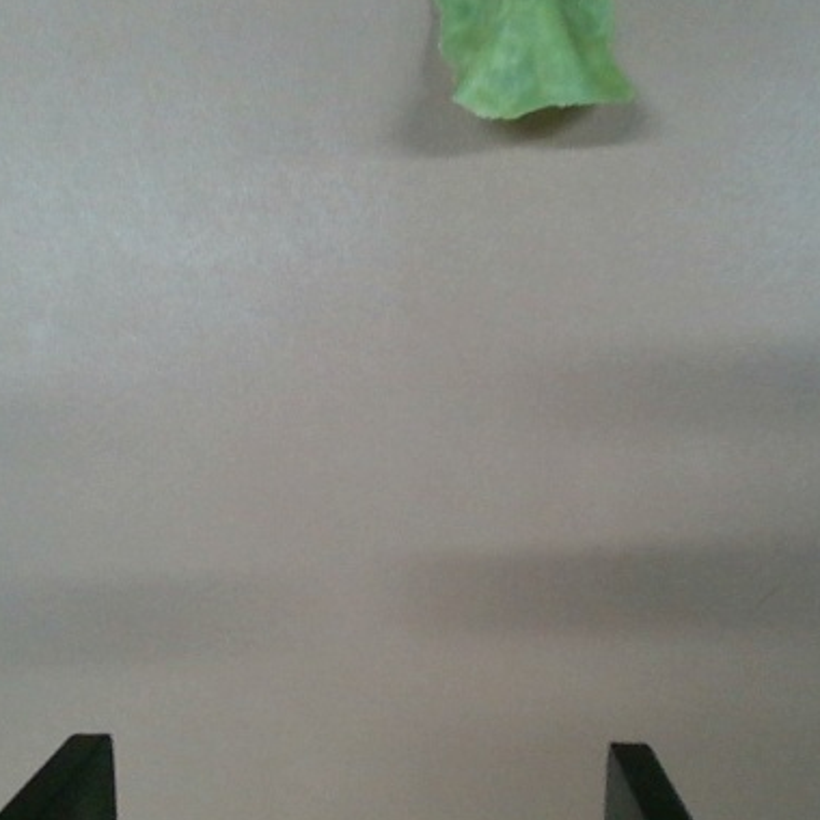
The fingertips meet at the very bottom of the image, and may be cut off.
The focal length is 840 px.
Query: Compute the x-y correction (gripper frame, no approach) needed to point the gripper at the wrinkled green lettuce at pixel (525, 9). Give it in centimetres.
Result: right 4 cm; up 20 cm
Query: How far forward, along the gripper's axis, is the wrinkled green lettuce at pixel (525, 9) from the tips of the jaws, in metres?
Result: approx. 0.11 m
